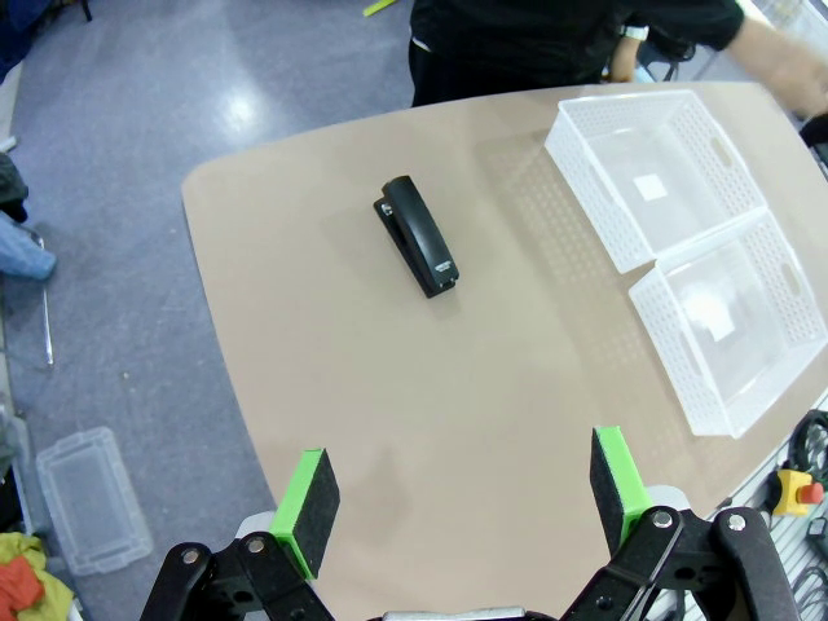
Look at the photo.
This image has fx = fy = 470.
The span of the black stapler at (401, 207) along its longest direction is 4.6 inches.
